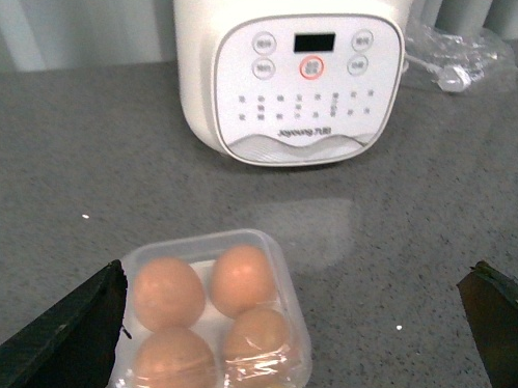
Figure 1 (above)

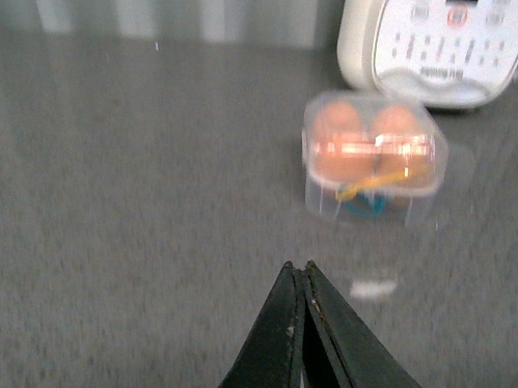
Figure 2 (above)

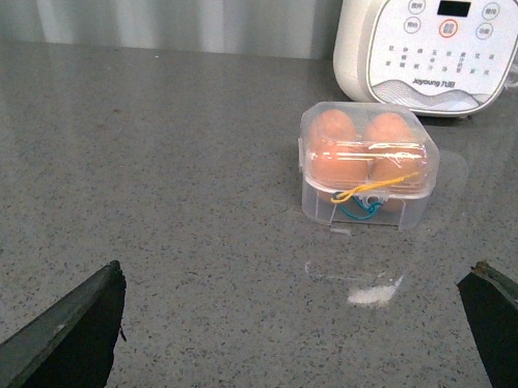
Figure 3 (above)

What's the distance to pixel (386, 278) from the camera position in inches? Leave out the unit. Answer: 10.7
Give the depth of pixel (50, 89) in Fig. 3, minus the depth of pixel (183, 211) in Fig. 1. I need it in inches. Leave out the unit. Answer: 7.4
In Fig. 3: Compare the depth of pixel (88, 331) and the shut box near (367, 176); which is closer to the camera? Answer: pixel (88, 331)
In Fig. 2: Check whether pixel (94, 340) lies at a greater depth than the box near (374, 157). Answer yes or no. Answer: no
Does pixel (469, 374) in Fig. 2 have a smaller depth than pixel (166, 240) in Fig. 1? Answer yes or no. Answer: yes
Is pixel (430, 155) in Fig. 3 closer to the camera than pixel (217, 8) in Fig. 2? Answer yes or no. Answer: yes
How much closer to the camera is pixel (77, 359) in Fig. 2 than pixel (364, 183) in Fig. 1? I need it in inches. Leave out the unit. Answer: 7.2
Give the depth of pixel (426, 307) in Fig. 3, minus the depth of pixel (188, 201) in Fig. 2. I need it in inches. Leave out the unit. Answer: -2.6
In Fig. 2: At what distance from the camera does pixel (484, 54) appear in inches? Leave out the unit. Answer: 16.8
